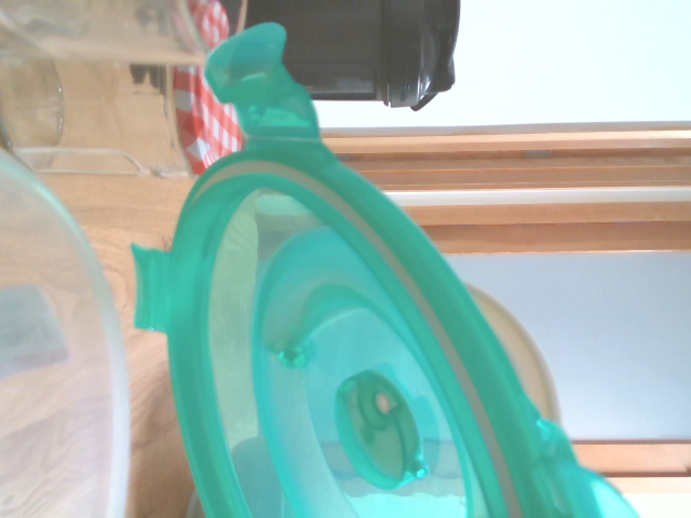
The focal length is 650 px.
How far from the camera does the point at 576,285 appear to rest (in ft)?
6.927

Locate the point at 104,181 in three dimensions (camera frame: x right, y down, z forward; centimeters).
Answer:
(-15.0, -4.4, 40.7)

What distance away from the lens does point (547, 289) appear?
83.13 inches

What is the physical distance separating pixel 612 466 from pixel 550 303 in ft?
1.744

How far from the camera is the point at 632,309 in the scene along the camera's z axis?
209.1 centimetres

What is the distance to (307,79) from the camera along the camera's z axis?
18.52 inches

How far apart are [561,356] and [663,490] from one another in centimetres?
49.8

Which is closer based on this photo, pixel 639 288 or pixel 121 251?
pixel 121 251

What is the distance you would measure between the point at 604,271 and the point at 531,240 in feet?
0.800

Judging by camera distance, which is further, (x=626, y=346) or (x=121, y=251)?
(x=626, y=346)

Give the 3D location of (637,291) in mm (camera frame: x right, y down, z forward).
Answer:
(924, 124, 2101)

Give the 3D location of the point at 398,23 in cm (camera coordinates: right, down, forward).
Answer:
(3.5, -15.4, 43.9)

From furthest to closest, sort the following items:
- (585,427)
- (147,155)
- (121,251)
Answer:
(585,427)
(121,251)
(147,155)

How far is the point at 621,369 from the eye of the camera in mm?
2067

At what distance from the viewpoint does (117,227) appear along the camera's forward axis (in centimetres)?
42.3

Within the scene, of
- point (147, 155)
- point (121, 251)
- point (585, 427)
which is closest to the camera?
point (147, 155)

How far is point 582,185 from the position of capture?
83.63 inches

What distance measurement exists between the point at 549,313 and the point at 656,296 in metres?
0.344

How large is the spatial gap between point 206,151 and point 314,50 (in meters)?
0.197

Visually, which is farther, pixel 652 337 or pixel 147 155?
pixel 652 337

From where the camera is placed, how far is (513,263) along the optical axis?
2.145 meters

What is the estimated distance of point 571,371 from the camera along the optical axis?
2069mm

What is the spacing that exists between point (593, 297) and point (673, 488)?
62.3 centimetres
